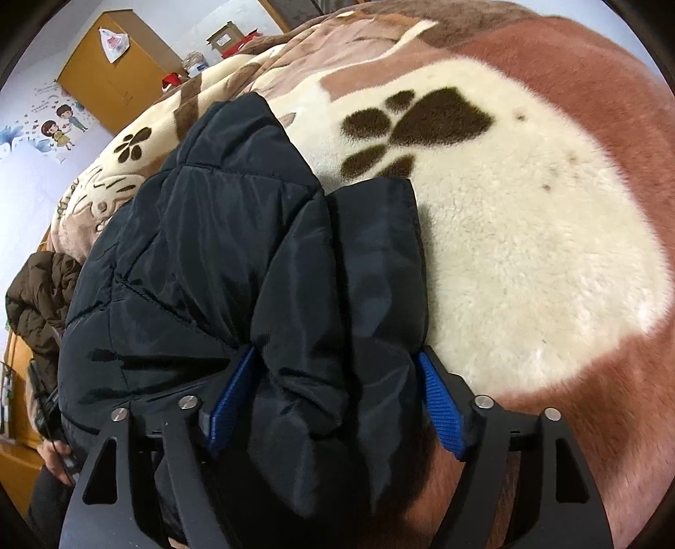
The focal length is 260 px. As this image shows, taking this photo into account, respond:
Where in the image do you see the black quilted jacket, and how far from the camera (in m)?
(236, 237), 0.107 m

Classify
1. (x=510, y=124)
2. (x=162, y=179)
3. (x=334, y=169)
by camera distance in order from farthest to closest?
(x=334, y=169) → (x=162, y=179) → (x=510, y=124)

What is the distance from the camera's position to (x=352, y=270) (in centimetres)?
10.4

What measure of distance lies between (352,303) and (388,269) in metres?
0.019

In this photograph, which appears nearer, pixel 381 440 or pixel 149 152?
pixel 381 440

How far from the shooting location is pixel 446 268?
0.112 metres

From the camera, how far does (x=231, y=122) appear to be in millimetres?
117

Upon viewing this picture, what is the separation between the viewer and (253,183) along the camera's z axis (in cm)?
10.8

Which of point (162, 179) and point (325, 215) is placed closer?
point (325, 215)

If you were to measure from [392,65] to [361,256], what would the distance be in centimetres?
25.6

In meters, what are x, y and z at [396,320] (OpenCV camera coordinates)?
(0.023, 0.014, 0.095)

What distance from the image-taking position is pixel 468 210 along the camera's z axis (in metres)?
0.112

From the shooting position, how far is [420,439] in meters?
0.091

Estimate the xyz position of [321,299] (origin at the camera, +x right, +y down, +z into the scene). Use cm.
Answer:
(-0.5, 0.6, 9.5)

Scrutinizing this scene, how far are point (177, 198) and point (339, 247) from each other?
9.5 cm

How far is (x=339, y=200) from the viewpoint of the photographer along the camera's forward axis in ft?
0.389

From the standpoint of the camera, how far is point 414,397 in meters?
0.089

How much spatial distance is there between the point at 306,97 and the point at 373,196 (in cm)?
26.4
